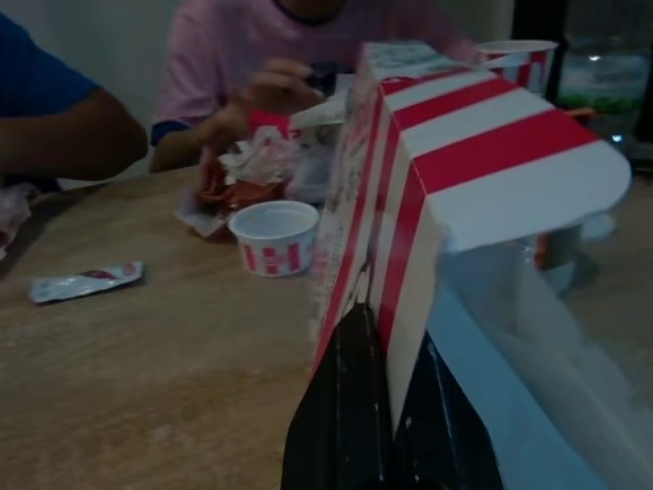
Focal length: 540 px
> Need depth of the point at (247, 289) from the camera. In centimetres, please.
It's about 39.9 cm away.
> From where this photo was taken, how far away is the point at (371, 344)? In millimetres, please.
Looks like 83 mm.
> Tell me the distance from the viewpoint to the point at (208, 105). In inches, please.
Estimated at 32.2 in.
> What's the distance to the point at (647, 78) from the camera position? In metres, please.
Approximately 0.519 m.
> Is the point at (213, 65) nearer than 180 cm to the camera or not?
Yep.
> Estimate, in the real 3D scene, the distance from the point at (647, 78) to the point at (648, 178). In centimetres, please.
About 10.3 cm.
